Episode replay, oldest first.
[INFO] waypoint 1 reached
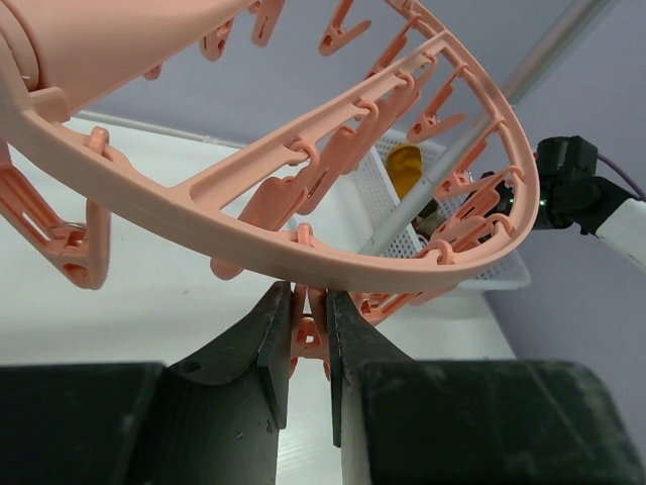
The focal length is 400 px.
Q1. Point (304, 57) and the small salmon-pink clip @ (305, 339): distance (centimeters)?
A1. 57.4 centimetres

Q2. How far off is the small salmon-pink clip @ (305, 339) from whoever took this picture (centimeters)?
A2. 14.2 centimetres

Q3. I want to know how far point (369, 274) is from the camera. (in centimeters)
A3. 12.9 centimetres

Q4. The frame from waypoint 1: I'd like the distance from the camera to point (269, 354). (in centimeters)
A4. 8.5 centimetres

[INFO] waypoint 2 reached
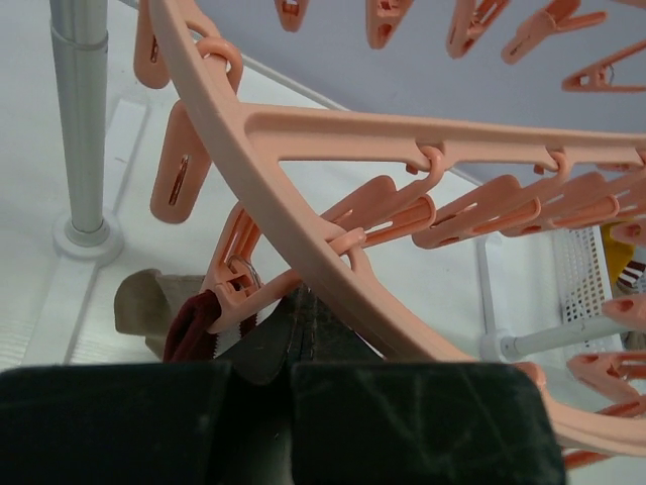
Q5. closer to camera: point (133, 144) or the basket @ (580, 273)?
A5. point (133, 144)

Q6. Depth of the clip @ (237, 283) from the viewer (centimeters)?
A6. 15.2 centimetres

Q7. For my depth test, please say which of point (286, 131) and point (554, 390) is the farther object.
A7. point (554, 390)

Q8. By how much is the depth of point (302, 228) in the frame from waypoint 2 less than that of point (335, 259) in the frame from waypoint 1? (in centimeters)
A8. 3.0 centimetres

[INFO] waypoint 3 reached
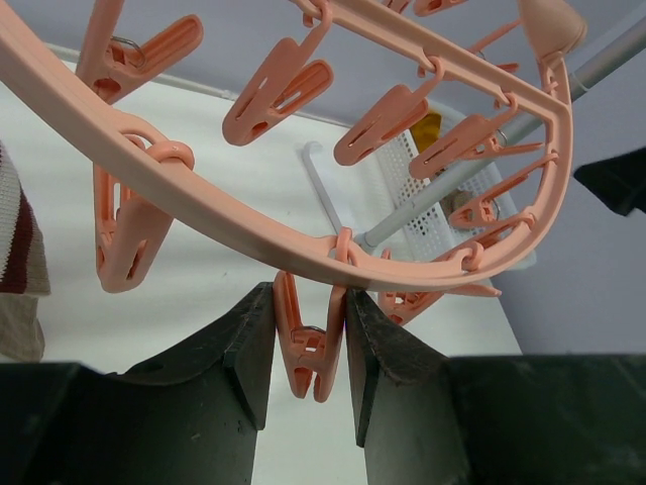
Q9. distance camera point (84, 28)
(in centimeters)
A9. 46.2 centimetres

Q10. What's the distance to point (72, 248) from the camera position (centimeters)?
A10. 37.3 centimetres

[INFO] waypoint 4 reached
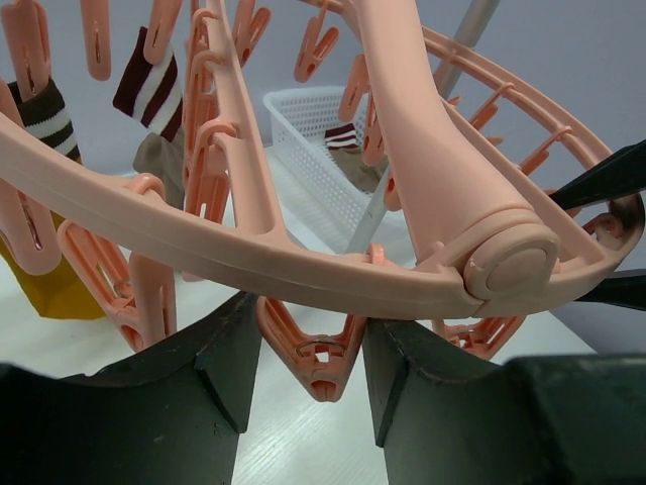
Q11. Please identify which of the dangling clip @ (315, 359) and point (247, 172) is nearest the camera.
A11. point (247, 172)

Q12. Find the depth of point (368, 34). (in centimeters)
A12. 14.2 centimetres

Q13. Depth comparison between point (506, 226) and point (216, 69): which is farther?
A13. point (216, 69)

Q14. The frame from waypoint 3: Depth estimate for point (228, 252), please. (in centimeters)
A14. 47.3 centimetres

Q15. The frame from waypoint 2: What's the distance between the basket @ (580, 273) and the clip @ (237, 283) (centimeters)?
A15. 65.9 centimetres

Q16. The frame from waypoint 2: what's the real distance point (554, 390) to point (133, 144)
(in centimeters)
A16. 65.3 centimetres

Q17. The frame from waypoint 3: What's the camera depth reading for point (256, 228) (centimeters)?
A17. 10.1 centimetres

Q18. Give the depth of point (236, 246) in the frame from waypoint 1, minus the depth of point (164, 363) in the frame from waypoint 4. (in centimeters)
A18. 3.6 centimetres

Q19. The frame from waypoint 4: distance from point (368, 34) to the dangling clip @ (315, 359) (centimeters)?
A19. 11.7 centimetres

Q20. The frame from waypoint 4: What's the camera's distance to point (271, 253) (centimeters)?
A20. 9.0 centimetres

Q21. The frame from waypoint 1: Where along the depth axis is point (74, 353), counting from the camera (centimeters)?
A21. 38.3 centimetres

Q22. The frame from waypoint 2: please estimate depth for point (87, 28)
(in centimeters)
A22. 17.9 centimetres

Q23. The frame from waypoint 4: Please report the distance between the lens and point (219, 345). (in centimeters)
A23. 9.0 centimetres

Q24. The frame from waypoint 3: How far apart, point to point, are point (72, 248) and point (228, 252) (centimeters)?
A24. 16.1 centimetres

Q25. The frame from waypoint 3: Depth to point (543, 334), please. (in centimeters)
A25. 77.0 centimetres

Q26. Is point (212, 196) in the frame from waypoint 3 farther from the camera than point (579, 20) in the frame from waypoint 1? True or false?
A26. false

